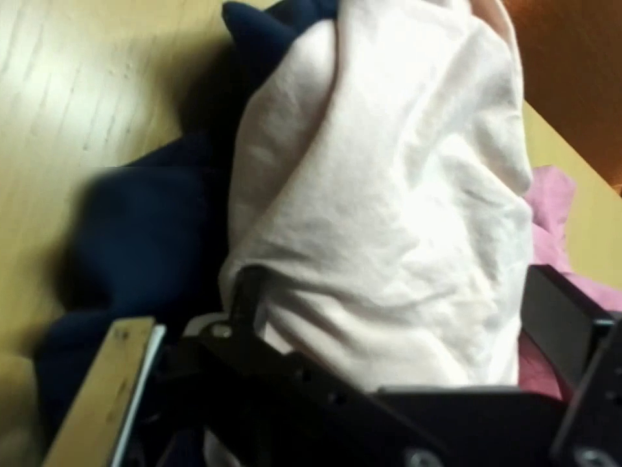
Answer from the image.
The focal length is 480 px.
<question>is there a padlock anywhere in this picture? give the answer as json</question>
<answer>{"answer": "no"}</answer>
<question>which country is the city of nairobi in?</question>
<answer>kenya</answer>
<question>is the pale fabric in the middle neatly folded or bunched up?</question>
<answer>bunched up</answer>
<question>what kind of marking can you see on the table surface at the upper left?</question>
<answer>it has a light wood look with thin streaky grain lines.</answer>
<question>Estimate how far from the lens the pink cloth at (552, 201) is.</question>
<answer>Around 38.0 cm.</answer>
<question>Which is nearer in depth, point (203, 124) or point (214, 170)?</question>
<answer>Point (214, 170).</answer>
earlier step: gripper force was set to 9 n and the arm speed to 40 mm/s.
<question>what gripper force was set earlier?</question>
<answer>the gripper force was set to 9 n.</answer>
